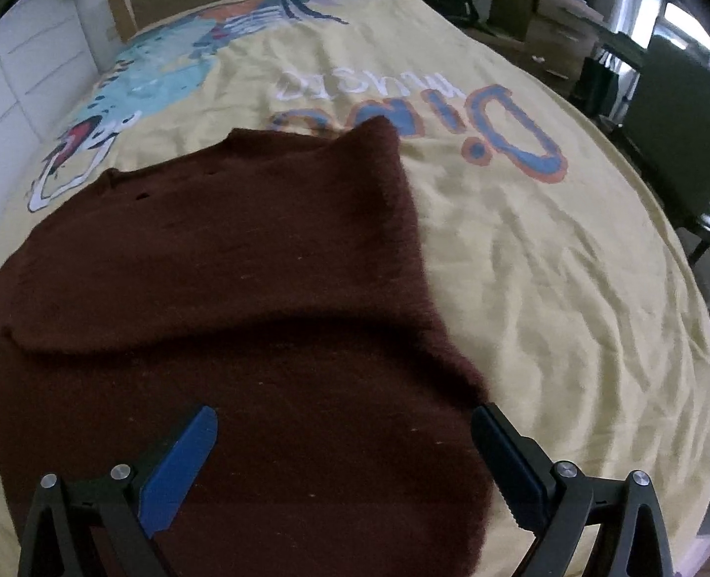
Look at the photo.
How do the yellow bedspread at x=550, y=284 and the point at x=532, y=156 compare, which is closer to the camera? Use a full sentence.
Of the point at x=532, y=156 and the yellow bedspread at x=550, y=284, the one nearer the lens is the yellow bedspread at x=550, y=284.
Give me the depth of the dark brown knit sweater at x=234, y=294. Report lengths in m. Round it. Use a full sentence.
The range from the camera to the dark brown knit sweater at x=234, y=294 is 0.19 meters.
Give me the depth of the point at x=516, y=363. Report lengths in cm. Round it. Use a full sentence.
From the lens, the point at x=516, y=363 is about 18 centimeters away.
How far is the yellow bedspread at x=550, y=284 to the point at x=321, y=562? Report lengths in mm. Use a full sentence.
Measured point to point, the yellow bedspread at x=550, y=284 and the point at x=321, y=562 are 248 millimeters apart.
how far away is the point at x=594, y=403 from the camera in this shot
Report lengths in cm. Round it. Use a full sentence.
In camera coordinates, the point at x=594, y=403 has a depth of 16 centimeters.
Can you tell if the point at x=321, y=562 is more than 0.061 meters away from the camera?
yes
